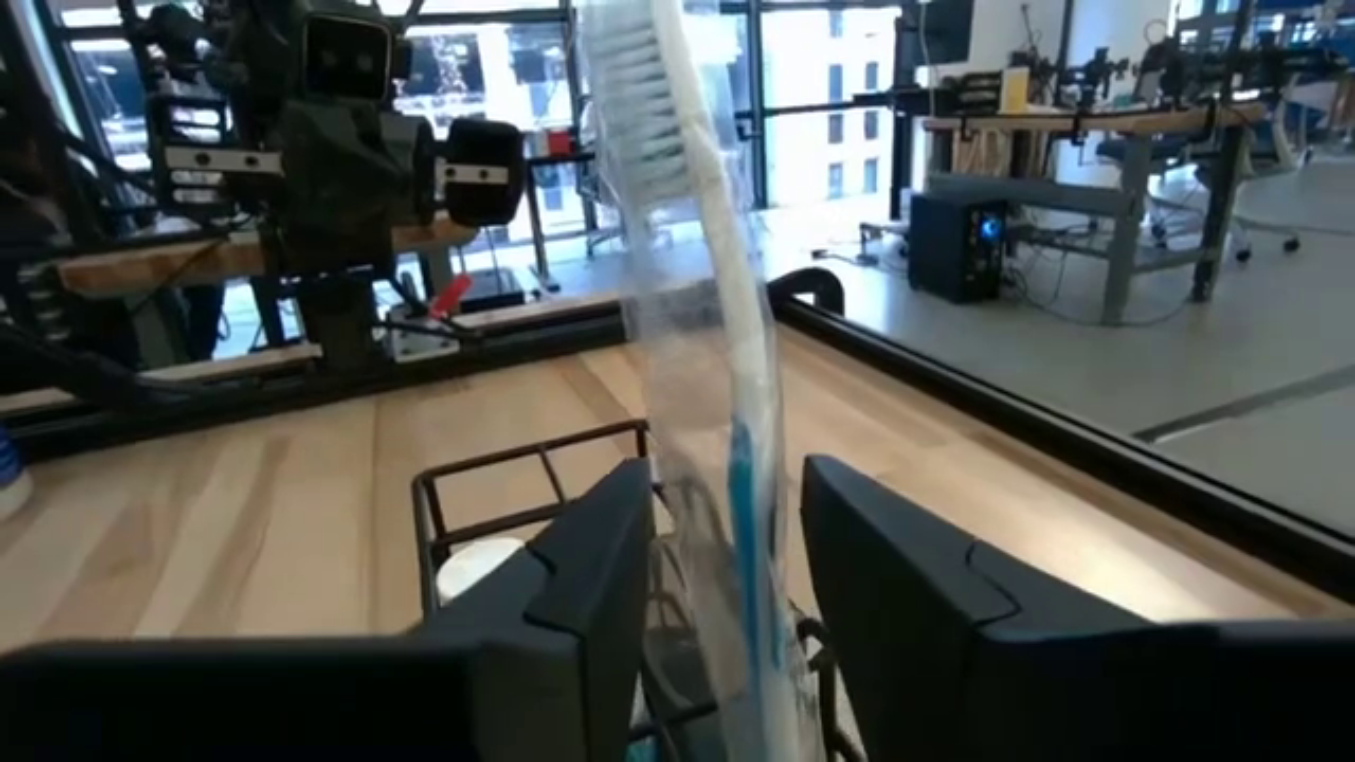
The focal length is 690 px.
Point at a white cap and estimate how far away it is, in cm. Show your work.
Pixel: (468, 557)
Endpoints: (436, 588), (509, 537)
Size in the image = sqrt((509 - 436)**2 + (588 - 537)**2) = 89 px
True size ~ 2.0 cm
Distance = focal length * true size / size in the image = 690 * 2.0 / 89 = 15.5 cm
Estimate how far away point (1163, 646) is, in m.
0.041
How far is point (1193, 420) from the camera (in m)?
2.077
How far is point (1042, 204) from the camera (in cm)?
294.8
